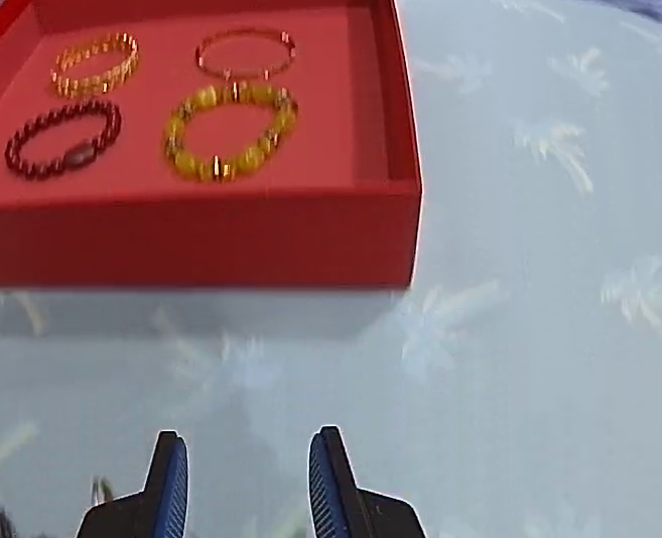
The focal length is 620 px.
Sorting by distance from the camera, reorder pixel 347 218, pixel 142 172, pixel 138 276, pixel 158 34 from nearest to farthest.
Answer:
pixel 347 218 → pixel 138 276 → pixel 142 172 → pixel 158 34

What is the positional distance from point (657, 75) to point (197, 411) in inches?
13.01

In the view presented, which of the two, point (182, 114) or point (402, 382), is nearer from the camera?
point (402, 382)

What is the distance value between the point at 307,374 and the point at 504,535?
3.36 inches

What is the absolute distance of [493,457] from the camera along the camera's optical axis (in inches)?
7.47

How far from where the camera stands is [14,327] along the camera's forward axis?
0.226 meters

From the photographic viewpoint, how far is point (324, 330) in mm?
223

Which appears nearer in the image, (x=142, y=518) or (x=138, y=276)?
(x=142, y=518)

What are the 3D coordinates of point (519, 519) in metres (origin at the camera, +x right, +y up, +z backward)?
(0.060, -0.075, -0.176)

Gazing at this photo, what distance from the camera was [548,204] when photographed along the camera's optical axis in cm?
26.3

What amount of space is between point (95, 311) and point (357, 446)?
0.114m

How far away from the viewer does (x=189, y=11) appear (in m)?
0.384

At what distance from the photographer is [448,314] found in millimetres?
226

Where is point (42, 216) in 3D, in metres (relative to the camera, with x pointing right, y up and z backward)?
(-0.100, 0.020, -0.202)

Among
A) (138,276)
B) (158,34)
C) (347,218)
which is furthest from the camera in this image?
(158,34)

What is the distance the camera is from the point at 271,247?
8.44 inches

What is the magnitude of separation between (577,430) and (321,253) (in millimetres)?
107

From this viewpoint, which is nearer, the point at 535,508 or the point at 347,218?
the point at 535,508

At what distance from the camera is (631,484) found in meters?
0.180

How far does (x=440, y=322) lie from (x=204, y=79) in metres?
0.201

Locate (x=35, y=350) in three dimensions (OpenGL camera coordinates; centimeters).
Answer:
(-11.3, -3.1, -21.9)

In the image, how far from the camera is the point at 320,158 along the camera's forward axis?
11.15 inches

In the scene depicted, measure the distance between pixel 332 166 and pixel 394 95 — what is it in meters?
0.043
